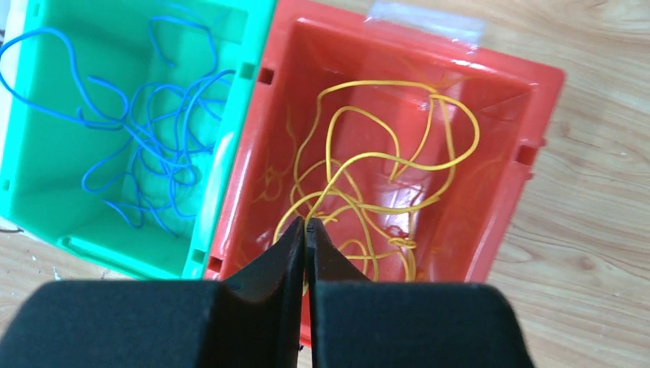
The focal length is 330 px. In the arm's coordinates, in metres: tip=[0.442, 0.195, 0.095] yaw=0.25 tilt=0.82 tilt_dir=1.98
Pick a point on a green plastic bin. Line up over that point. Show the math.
Green plastic bin: pixel (55, 149)
Where the gripper would land: (331, 205)
Error right in the image ≈ -0.147 m
Error up in the image ≈ 0.035 m
Image right, in the arm's axes = (cos(yaw), sin(yaw)) = (cos(0.25), sin(0.25)) = (0.969, 0.247)
Image up, in the arm's axes = (-sin(yaw), cos(yaw)) = (-0.247, 0.969)
Move = error right × image right + error up × image up = -0.147 × (0.969, 0.247) + 0.035 × (-0.247, 0.969) = (-0.151, -0.002) m
Target = tip + move = (0.442, 0.195) + (-0.151, -0.002) = (0.291, 0.193) m
Length of the move = √((-0.151)² + (-0.002)²) = 0.151 m
Lined up before the move (within 0.02 m)? 0.151 ≥ 0.02, so no
